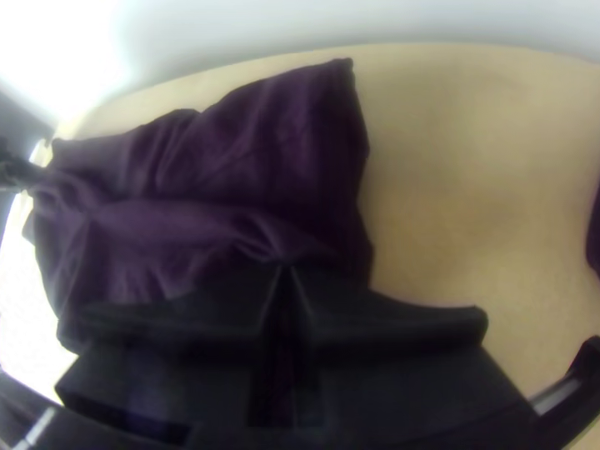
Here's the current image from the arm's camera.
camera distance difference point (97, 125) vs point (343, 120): 20.0 cm
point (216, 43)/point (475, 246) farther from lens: point (216, 43)
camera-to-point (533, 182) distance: 11.9 cm
